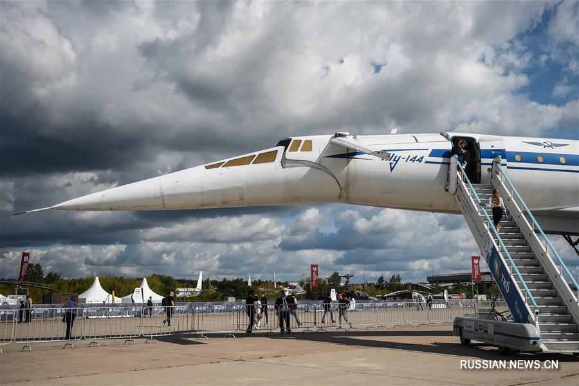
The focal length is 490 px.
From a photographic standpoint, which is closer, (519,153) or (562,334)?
(562,334)

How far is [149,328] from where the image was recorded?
1938 cm

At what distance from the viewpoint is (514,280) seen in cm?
943

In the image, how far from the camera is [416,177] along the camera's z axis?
12578mm

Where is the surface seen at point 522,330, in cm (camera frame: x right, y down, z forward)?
(399, 236, 848)

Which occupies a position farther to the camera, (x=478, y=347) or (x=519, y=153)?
(x=519, y=153)

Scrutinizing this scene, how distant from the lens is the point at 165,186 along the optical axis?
37.8ft

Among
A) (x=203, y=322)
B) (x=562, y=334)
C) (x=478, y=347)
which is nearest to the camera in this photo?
(x=562, y=334)

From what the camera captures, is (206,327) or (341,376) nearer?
(341,376)

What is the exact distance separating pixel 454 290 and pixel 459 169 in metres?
63.1

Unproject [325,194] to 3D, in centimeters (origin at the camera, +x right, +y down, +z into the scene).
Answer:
(92, 5, 1272)

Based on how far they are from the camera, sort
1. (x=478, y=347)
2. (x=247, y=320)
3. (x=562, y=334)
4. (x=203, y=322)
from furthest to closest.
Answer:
1. (x=203, y=322)
2. (x=247, y=320)
3. (x=478, y=347)
4. (x=562, y=334)

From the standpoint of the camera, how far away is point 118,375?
278 inches

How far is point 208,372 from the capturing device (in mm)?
7227

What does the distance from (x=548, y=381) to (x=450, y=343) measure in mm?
5078

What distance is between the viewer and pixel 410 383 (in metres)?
6.32

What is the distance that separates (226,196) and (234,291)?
5110cm

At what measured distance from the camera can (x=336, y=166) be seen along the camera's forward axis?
41.0ft

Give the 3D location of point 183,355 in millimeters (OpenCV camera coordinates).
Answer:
(-2036, 3100, 9445)

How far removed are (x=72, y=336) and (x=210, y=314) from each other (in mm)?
11205

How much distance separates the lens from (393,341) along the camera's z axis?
38.3 feet

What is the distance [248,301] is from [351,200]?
4.84 metres

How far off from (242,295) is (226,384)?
54257 mm
